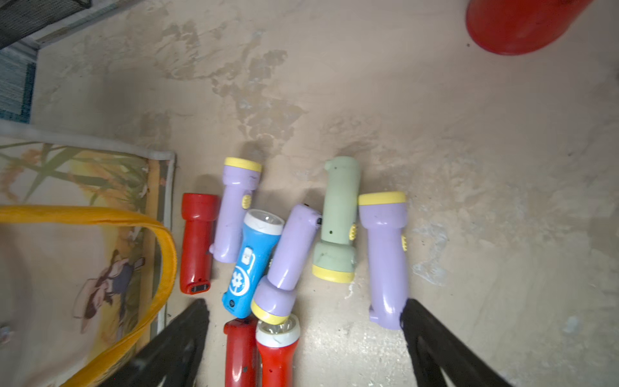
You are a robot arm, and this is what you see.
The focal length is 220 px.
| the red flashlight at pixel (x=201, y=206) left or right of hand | left |
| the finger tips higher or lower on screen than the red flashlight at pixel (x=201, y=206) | lower |
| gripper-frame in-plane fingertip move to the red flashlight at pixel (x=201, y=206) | 13 centimetres to the left, 5 centimetres down |
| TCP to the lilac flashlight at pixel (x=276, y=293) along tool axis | 10 centimetres |
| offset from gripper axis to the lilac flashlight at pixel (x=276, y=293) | 3 centimetres to the left, 10 centimetres down |
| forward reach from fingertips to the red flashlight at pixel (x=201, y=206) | 17 centimetres |
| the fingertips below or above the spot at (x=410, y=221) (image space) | below |
